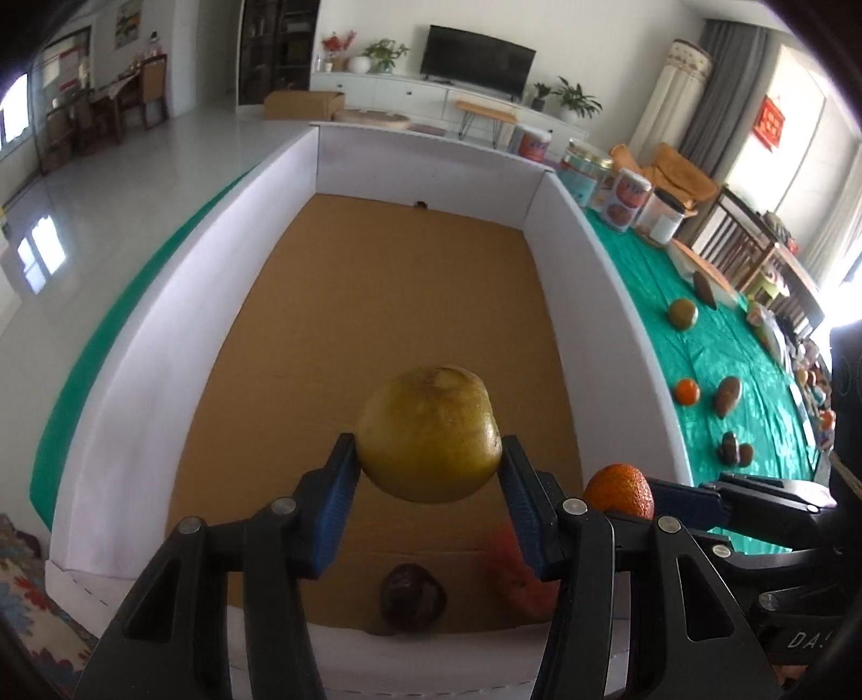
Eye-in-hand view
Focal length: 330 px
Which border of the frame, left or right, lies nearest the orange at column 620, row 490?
right
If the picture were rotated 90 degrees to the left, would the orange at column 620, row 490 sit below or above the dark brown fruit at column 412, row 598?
above
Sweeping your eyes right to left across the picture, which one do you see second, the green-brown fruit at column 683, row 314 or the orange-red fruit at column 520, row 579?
the orange-red fruit
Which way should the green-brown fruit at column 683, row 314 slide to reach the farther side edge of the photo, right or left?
left
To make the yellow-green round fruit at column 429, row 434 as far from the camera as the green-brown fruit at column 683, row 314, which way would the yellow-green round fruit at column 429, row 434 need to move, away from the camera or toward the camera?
away from the camera
